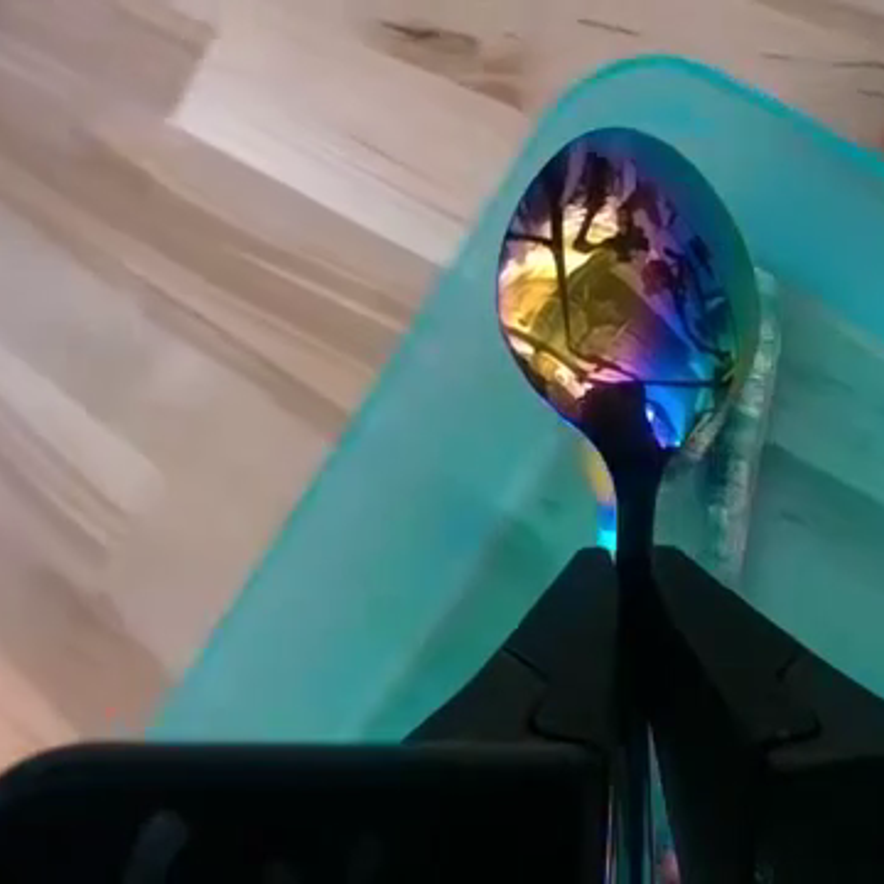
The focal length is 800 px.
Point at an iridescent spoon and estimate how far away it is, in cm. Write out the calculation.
Pixel: (624, 268)
Endpoints: (556, 407), (754, 328)
Size in pixels = √((754 − 556)² + (407 − 328)²) = 213 px
Physical size ≈ 2.8 cm
Depth = focal length × physical size ÷ size in pixels = 800 × 2.8 ÷ 213 = 10.5 cm
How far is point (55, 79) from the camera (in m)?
0.245
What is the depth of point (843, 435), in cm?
16.2
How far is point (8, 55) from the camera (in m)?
0.253
